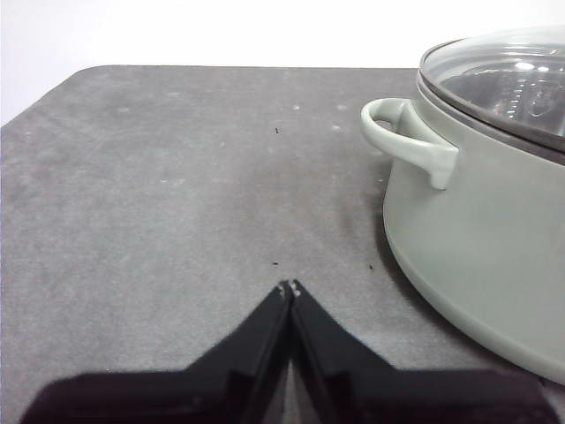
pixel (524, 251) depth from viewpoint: 188 millimeters
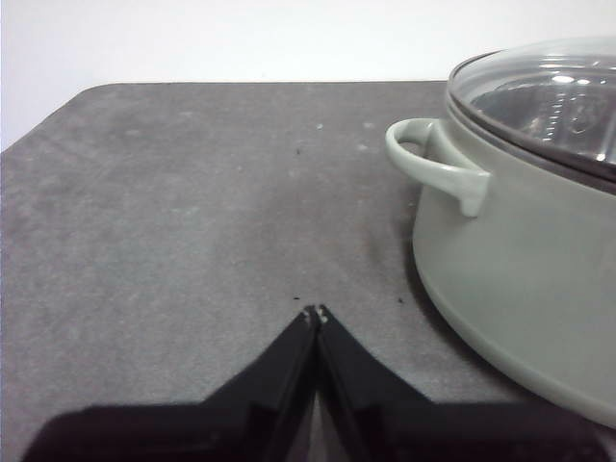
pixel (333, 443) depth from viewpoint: 97 millimeters
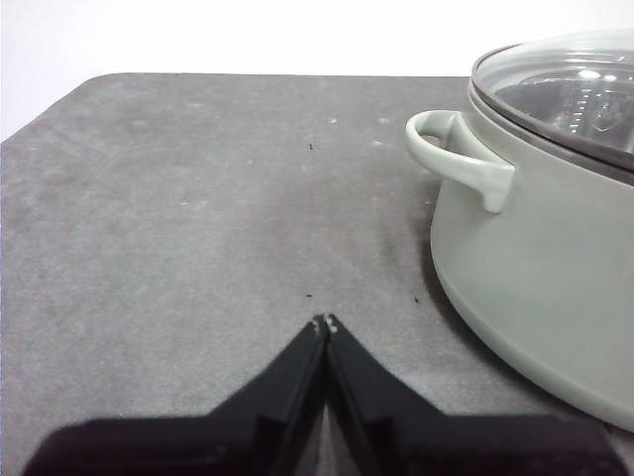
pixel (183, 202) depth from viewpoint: 402 millimeters
